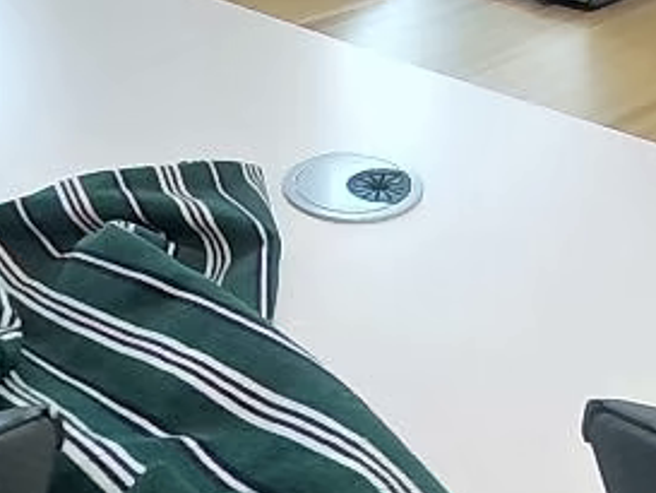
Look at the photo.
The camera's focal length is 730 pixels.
how far past the spot at pixel x=267, y=474 is the spot at pixel x=291, y=345, depth-wise
Answer in mm. A rough figure will do. 50mm farther.
I'm checking: the spot at pixel x=138, y=340 further than 470mm from the camera? True or false? False.
Can you measure the spot at pixel x=126, y=268 to the spot at pixel x=128, y=347? Answer in mm. A rough figure will do. It's about 38mm.
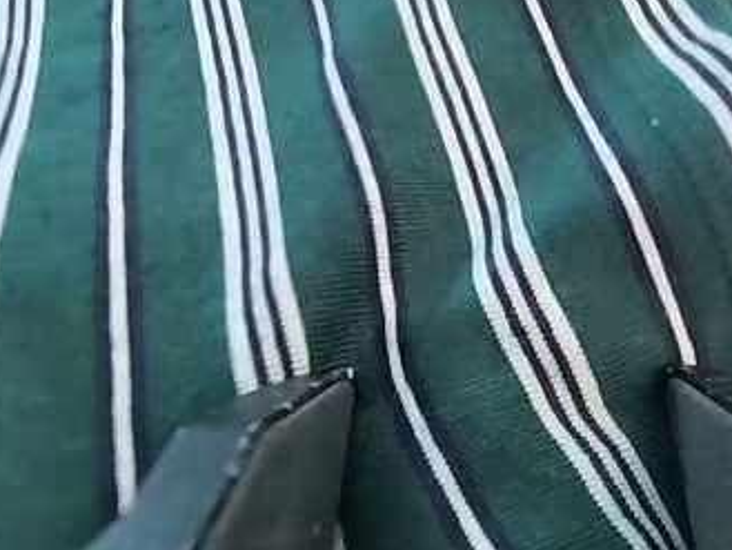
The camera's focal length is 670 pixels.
I'm checking: the spot at pixel x=294, y=522 further than 150mm from the camera? True or false? False.
Can you measure the spot at pixel x=38, y=542 to the spot at pixel x=434, y=464? Answer in mm. A rough figure will do. It's about 50mm.
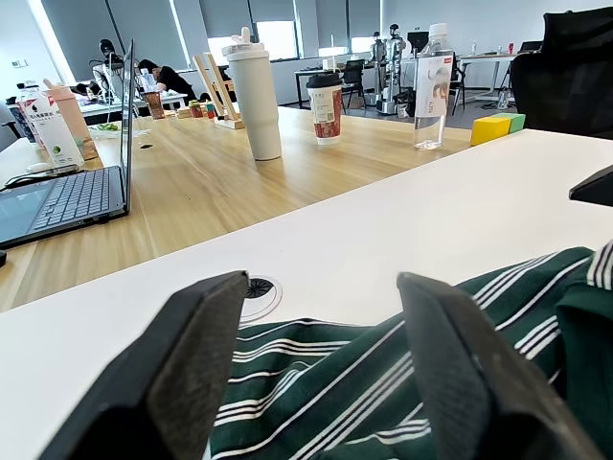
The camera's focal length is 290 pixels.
I'm checking: the spot at pixel x=393, y=252 further than 500mm from the camera? True or false? False.
Can you measure the spot at pixel x=518, y=134 to the spot at pixel x=134, y=306? Answer in mm. A rough figure will do. It's about 651mm.
